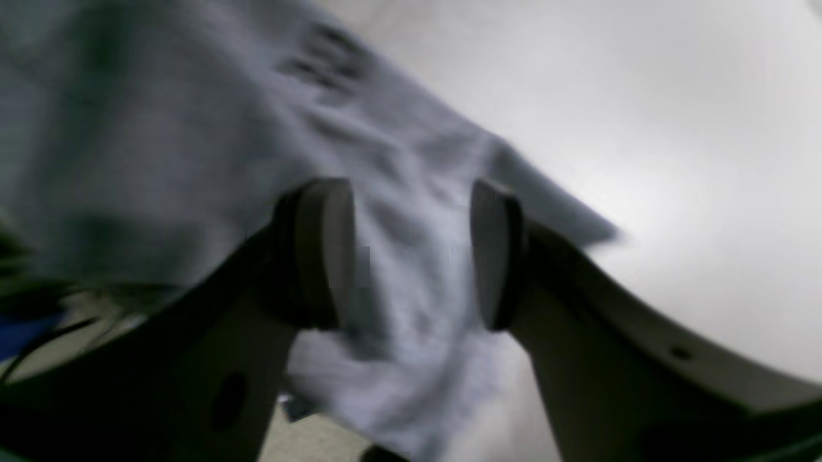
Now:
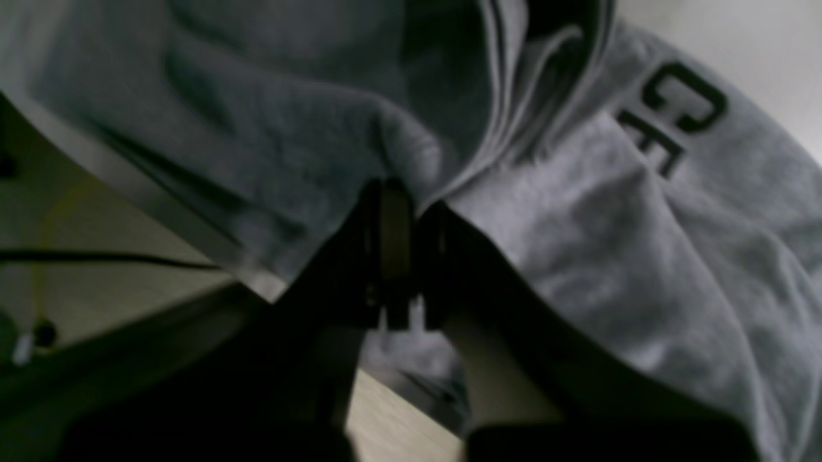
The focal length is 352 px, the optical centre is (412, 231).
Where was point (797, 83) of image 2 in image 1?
[377, 28]
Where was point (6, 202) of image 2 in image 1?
out of view
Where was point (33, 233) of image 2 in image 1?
out of view
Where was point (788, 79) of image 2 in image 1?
[371, 24]
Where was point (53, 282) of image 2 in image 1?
out of view
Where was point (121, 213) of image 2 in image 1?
out of view
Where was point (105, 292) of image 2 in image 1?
out of view
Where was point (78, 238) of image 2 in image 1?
out of view
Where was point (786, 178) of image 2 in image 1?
[372, 90]
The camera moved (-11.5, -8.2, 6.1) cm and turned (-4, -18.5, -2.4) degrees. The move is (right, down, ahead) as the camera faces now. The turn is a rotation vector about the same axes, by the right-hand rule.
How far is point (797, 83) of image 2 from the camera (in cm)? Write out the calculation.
Match in image 1: (377, 28)
Lens distortion: too large to triangulate
Estimated depth: about 15.1 cm
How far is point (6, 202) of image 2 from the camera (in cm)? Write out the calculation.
Match in image 1: out of view, so can't triangulate
Estimated depth: about 103.8 cm
